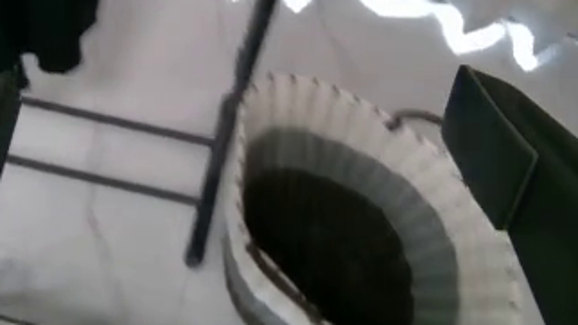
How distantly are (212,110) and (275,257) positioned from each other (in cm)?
36.5

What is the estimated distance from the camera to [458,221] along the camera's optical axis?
96.6 centimetres

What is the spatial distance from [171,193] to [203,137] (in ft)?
0.49

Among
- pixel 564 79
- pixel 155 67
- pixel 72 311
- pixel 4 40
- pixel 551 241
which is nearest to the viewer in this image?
pixel 551 241

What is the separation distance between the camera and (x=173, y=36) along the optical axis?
4.524ft

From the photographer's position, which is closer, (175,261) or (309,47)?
(175,261)

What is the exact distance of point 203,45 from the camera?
4.551 feet

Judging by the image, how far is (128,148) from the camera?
4.130 feet

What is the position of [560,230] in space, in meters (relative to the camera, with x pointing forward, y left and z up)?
(0.156, -0.065, -0.016)

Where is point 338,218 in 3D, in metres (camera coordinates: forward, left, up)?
(1.208, -0.092, -0.108)

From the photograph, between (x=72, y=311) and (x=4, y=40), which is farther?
(x=72, y=311)

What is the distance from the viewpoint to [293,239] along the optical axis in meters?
1.22

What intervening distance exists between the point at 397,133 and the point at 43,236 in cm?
73.2

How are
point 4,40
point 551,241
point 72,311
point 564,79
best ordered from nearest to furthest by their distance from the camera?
point 551,241 < point 4,40 < point 72,311 < point 564,79

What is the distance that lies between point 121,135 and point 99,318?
389 mm

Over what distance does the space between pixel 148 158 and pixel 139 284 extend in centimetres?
26.9

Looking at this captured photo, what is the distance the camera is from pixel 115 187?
1.22 metres

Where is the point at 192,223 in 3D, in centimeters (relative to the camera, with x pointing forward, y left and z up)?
(123.5, 20.6, -12.9)

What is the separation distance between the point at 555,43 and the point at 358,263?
770mm

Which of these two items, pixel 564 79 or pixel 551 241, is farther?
pixel 564 79

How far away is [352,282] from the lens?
1.21m

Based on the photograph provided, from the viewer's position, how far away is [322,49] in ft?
4.79

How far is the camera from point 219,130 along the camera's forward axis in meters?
1.29
